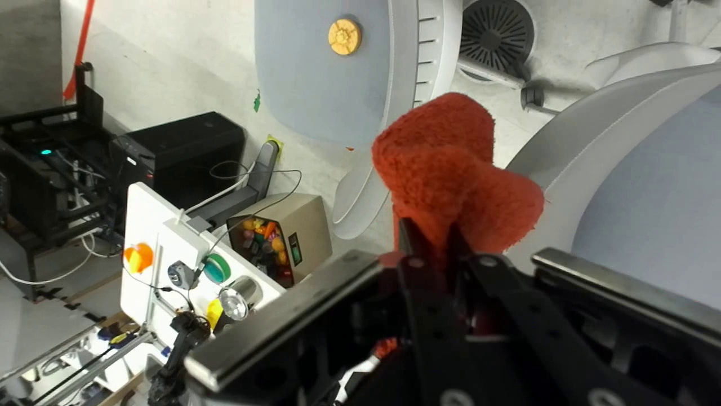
distance camera the yellow disc at (344, 36)
=> 35.4 inches
Please estimate how far the surface at (448, 365) lies from the surface at (345, 263).
=> 2.1 inches
Which has the lower depth value, the seat at (315, 91) or the surface at (223, 223)?
=> The seat at (315, 91)
need distance the surface at (300, 163) to the seat at (315, 91)
=> 28.3 inches
Can you tell how far the surface at (300, 163) is from the camera?
=> 66.9 inches
Depth reading at the surface at (35, 239)?
=> 59.6 inches
Let me know the depth of the surface at (28, 358).
=> 65.1 inches
How far is the yellow disc at (344, 36) away from the surface at (28, 358)?
=> 70.5 inches
